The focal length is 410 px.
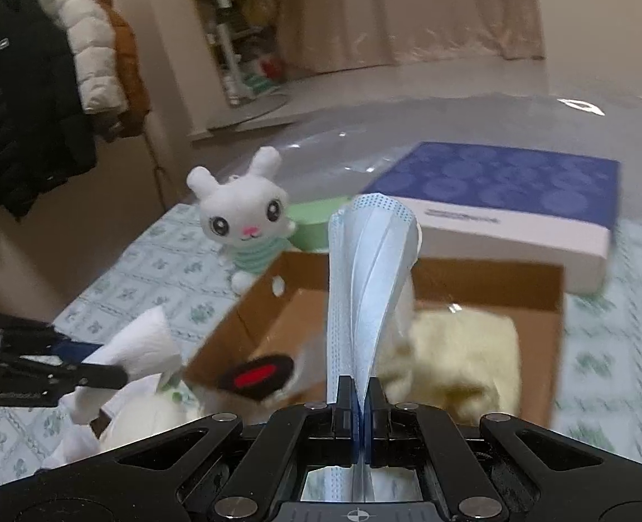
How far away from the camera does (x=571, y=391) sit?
0.30 metres

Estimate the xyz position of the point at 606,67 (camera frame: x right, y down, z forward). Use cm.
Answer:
(76.6, -55.2, 85.8)

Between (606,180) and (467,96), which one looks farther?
(467,96)

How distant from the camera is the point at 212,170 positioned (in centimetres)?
181.2

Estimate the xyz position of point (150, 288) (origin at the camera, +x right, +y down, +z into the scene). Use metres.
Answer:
(-0.289, 0.043, 0.665)

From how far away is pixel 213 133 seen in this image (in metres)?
1.69

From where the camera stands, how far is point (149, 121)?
62.40 inches

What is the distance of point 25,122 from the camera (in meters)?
0.85

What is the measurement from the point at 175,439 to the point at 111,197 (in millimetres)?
1714

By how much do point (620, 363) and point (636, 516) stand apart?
0.35 m

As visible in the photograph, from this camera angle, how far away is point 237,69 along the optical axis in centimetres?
164.2

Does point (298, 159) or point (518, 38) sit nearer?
point (298, 159)

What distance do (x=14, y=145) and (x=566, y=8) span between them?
149.0cm

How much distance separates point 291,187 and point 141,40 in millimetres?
1201

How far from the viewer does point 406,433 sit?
9.0cm

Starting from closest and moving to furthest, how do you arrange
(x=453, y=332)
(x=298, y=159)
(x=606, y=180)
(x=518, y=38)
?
1. (x=453, y=332)
2. (x=606, y=180)
3. (x=298, y=159)
4. (x=518, y=38)

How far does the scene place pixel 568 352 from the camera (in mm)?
334

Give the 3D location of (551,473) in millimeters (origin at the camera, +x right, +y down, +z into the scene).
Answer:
(39, 36, 57)

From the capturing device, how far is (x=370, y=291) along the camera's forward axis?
14.9 centimetres

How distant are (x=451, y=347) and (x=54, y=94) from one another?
115.7 centimetres

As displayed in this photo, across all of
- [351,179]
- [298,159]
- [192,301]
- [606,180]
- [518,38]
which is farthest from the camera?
[518,38]

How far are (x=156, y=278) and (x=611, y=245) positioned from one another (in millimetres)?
701

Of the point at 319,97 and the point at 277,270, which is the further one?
the point at 319,97
